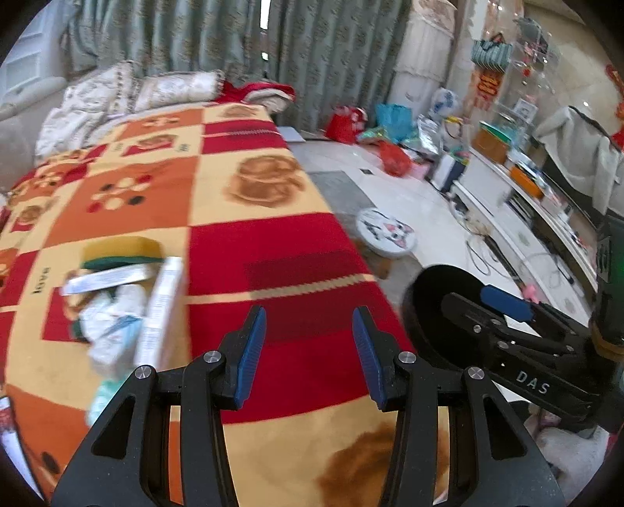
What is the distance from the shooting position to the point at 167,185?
381 millimetres

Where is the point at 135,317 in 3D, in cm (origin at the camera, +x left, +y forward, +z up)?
(15.9, 17.3, -5.7)

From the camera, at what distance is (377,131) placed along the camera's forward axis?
1834 millimetres

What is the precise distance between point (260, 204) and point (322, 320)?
0.217m

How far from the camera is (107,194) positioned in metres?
0.346

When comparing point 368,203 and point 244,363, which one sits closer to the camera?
point 244,363

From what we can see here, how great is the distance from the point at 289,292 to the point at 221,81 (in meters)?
1.608

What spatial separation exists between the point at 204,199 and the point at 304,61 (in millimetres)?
1928

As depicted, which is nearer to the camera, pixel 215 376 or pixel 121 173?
pixel 215 376

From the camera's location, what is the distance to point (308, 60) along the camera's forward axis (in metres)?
1.531

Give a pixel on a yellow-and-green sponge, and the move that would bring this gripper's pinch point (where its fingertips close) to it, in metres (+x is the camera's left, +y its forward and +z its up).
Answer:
[123,252], offset (0.191, 0.064, 0.038)

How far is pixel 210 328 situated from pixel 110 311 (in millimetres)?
117

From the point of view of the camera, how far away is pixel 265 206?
0.373 m

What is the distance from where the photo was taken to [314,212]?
379 mm

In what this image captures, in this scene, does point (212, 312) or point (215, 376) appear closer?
point (215, 376)

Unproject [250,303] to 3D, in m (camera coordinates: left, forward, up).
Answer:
(0.063, 0.253, -0.052)

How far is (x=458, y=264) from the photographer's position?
3.635 feet

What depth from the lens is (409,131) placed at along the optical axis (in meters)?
1.807
